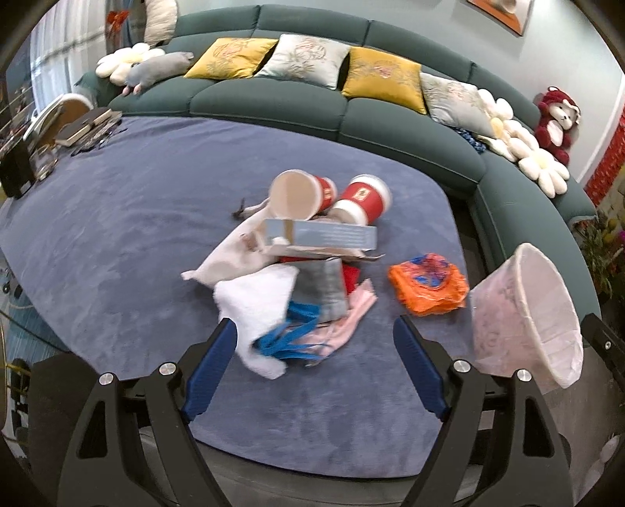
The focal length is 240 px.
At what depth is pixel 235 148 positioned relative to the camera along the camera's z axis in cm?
44.8

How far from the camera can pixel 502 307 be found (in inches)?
9.75

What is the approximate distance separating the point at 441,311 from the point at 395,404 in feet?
0.430

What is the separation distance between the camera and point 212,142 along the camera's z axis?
0.457 m

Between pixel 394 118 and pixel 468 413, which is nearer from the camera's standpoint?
pixel 468 413

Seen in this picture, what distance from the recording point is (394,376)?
0.760 feet

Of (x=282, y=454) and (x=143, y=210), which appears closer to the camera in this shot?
(x=282, y=454)

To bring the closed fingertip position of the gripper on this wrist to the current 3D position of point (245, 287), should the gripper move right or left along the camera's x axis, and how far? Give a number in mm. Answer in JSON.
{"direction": "left", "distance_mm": 62}

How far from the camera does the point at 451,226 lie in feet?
1.364

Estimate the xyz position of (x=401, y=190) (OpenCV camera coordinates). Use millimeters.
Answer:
(178, -126, 453)

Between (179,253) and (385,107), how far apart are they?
1.060 meters

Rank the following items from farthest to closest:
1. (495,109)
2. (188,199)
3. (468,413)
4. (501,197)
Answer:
1. (495,109)
2. (501,197)
3. (188,199)
4. (468,413)

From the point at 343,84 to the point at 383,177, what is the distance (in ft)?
3.070

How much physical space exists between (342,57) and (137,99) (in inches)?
45.09

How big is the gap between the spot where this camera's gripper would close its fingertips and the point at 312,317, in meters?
0.117

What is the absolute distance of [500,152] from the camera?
3.293 ft

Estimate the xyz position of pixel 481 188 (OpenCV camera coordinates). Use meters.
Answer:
(0.747, -0.287, 0.856)

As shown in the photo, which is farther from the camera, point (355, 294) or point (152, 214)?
point (152, 214)

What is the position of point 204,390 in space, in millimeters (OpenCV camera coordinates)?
(-40, 51, 72)

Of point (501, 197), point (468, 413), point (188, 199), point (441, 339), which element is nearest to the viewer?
point (468, 413)

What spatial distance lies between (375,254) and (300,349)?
0.175 m

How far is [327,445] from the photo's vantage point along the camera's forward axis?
178 mm

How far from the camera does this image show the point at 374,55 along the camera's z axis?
0.960 meters

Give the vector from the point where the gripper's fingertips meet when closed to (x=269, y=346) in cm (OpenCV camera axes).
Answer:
(-4.0, 5.1, 7.6)

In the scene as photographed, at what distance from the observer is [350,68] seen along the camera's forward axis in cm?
100.2

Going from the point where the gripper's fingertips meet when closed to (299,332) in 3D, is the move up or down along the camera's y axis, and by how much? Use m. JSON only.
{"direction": "down", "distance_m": 0.045}

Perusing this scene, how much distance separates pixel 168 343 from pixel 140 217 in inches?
8.44
